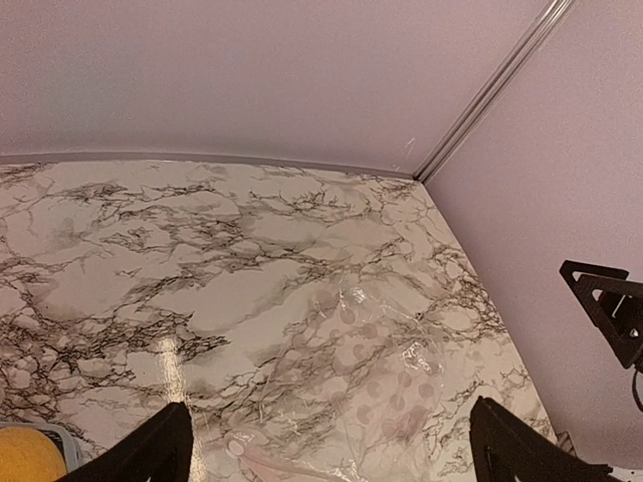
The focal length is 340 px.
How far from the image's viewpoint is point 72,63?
33.7cm

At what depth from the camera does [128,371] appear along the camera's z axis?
0.31m

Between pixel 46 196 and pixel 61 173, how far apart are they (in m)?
0.05

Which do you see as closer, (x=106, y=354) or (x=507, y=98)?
(x=106, y=354)

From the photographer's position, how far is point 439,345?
53.1 centimetres

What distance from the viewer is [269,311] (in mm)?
438

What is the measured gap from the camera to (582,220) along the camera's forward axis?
53.6cm

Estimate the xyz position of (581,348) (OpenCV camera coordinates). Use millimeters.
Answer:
(510, 203, 532)

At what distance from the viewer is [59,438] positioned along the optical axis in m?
0.18

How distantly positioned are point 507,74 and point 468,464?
0.78m

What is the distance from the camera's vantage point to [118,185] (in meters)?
0.44

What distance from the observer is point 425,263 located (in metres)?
0.64

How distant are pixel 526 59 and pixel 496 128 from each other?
18.1cm

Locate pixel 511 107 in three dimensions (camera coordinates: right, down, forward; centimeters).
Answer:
(41.6, -31.6, 64.5)

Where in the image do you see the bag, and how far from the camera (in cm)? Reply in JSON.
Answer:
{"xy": [407, 377], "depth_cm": 46.8}

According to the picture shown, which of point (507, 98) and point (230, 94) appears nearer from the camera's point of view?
point (230, 94)

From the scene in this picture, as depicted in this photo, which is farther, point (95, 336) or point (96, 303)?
point (96, 303)

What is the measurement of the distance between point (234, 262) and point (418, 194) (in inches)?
19.94
